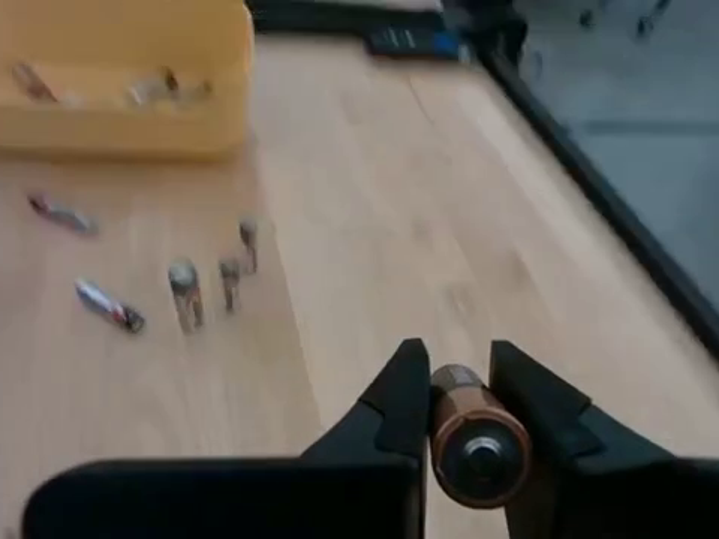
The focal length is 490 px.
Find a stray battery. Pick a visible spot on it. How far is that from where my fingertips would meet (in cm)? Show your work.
Where the fingertips would meet: at (462, 355), depth ≈ 10.9 cm
Stray battery: at (56, 211), depth ≈ 30.9 cm
Forward = object depth - fingertip depth = 30.9 - 10.9 = 20.0 cm
Right of the fingertips ≈ -24.2 cm
Down from the fingertips ≈ -5.8 cm
Distance = sqrt(forward^2 + right^2 + down^2) = sqrt(20.0^2 + (-24.2)^2 + (-5.8)^2) = 31.9 cm
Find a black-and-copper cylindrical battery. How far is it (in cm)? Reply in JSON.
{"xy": [478, 434], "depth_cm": 7.0}
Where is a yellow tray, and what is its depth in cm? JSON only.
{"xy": [96, 45], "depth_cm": 39.5}
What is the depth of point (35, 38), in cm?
37.7
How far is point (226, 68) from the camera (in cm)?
42.4
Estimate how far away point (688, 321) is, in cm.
38.7
